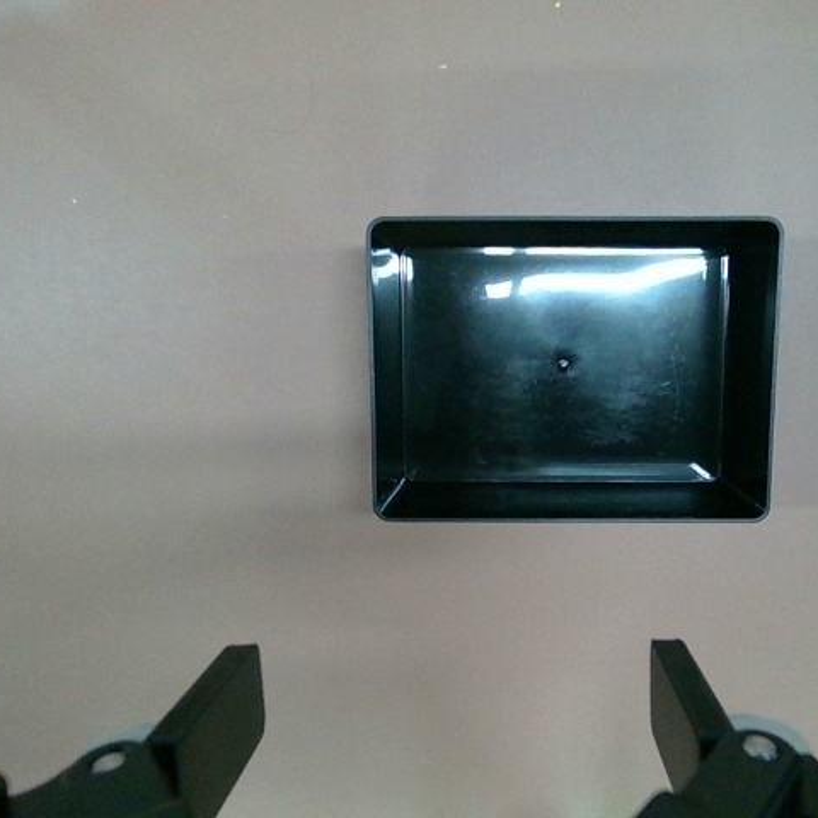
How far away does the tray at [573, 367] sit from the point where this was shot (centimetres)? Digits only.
61.7
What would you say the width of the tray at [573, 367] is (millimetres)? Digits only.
340
